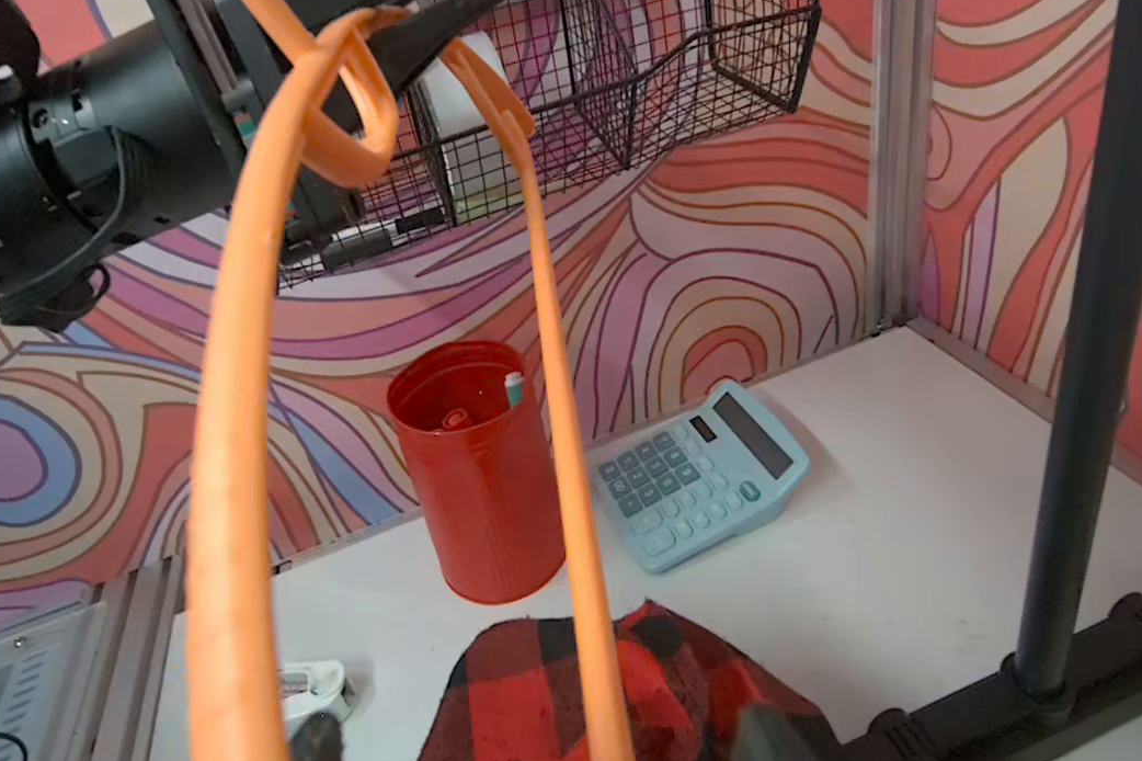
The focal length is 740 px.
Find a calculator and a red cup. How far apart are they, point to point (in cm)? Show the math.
Calculator: pixel (704, 479), depth: about 57.7 cm
Red cup: pixel (477, 452), depth: about 48.0 cm
Offset across the image: about 17.2 cm
Depth offset = 57.7 - 48.0 = 9.7 cm
Straight-line distance = sqrt(offset across the image^2 + depth offset^2) = sqrt(17.2^2 + 9.7^2) = 19.7 cm
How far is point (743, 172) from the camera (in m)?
0.670
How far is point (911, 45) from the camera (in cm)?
62.9
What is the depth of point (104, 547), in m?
0.642
